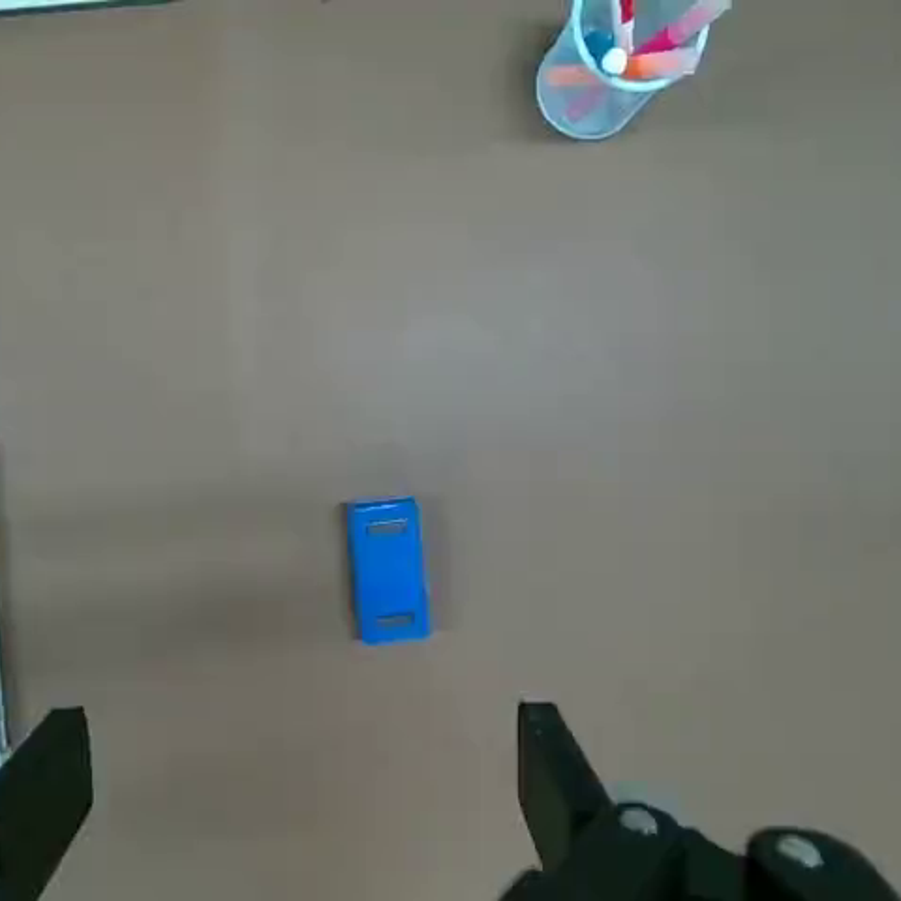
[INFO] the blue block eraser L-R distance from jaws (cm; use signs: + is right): 3.1
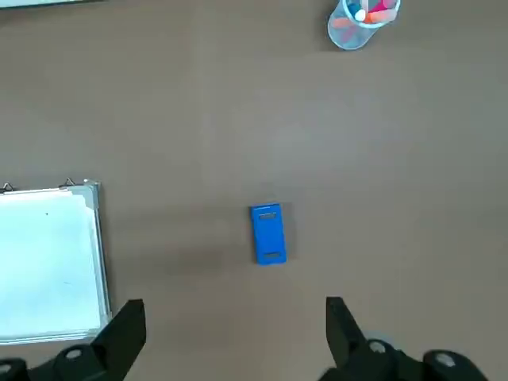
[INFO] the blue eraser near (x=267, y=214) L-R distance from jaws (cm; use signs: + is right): 2.8
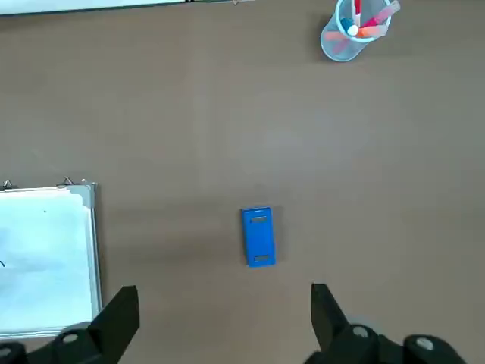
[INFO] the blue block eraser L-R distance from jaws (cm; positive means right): 3.1
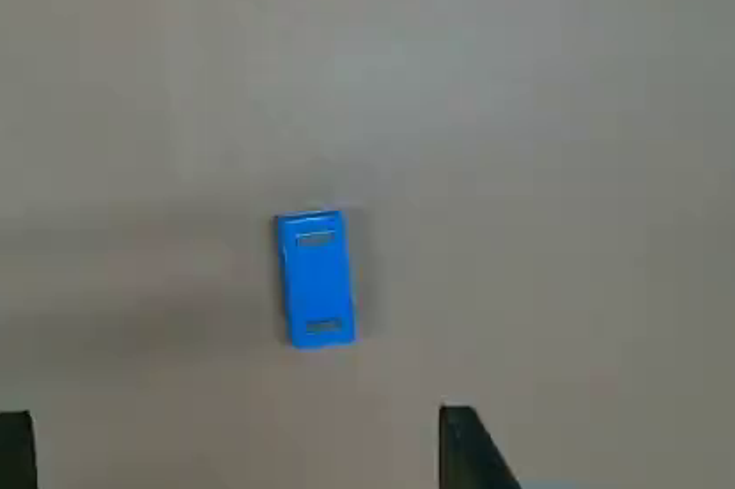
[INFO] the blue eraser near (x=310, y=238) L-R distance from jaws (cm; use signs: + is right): 3.1
